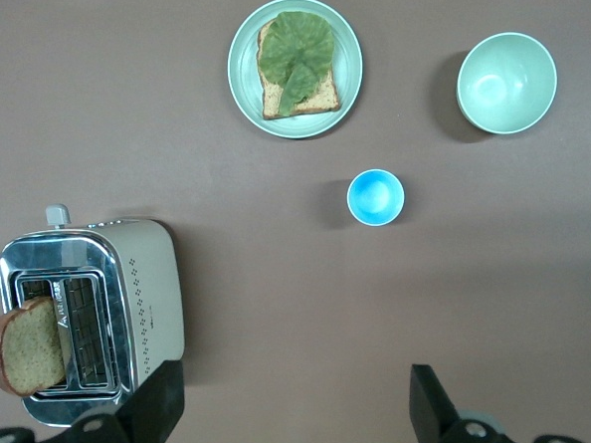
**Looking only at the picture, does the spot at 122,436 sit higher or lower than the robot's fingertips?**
lower

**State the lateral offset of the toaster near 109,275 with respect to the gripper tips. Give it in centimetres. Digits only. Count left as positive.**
+24.3

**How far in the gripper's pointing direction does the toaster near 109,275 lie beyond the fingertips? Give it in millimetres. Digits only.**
293

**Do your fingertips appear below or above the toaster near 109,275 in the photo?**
below

